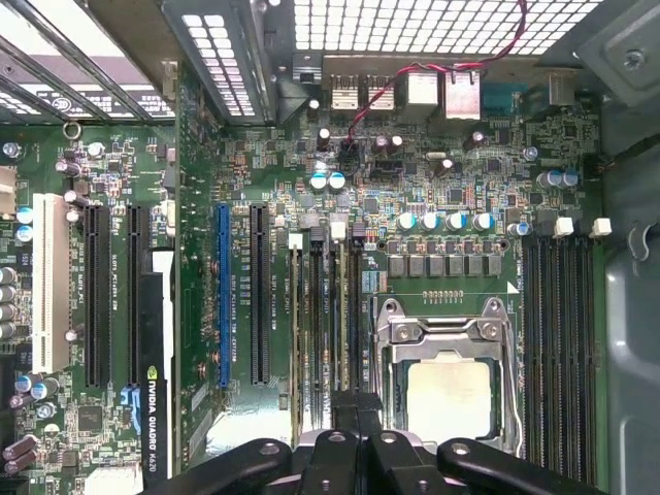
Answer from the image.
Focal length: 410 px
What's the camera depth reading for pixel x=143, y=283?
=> 5.5 in from the camera.
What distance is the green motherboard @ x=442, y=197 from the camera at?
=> The green motherboard @ x=442, y=197 sits about 8.6 in away.
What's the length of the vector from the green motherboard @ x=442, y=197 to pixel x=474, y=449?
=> roughly 5.6 in
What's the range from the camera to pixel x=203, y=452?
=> About 6.9 in.
